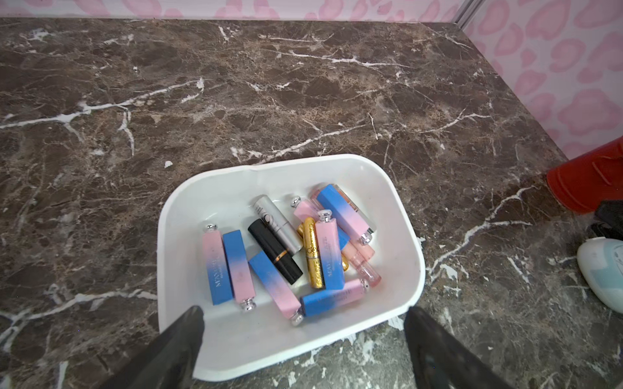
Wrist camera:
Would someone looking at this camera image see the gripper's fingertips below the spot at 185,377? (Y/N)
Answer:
N
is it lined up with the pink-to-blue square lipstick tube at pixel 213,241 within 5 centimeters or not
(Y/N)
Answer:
N
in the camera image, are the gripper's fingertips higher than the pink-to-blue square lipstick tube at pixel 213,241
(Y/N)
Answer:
N
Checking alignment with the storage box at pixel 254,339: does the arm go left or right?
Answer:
left
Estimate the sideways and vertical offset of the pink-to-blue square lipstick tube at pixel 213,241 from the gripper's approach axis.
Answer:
0.099 meters left, then 0.062 meters down
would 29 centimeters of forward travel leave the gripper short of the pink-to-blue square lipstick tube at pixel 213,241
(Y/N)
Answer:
N
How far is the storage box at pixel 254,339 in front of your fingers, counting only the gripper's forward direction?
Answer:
about 0.070 meters
